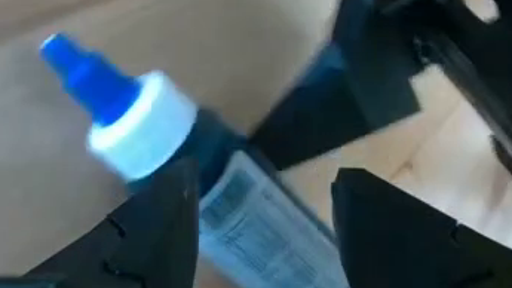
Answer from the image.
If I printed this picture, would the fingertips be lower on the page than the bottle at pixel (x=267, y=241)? no
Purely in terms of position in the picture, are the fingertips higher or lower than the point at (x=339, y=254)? higher
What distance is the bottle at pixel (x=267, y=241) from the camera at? 13.7 cm
